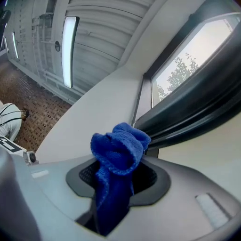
Behind the bunched blue cloth at pixel [118, 154], at a greater camera distance, sits pixel [154, 137], by 11.0 cm.
From where the picture was taken, pixel [155, 86] is about 65.7 cm away.
Comparing pixel [171, 154] and pixel [102, 54], the smaller distance from the camera belongs to pixel [171, 154].
Measured from the camera, pixel [157, 167] is 6.3 cm away.
The depth at pixel [159, 141] is 17.2 cm.
Looking through the camera, pixel [98, 61] is about 103.2 cm away.
Pixel [98, 61] and pixel [155, 86] are 110.9 cm apart.
The 3D distance between pixel [171, 154] and the bunched blue cloth at pixel [118, 154] comes to 19.1 cm.
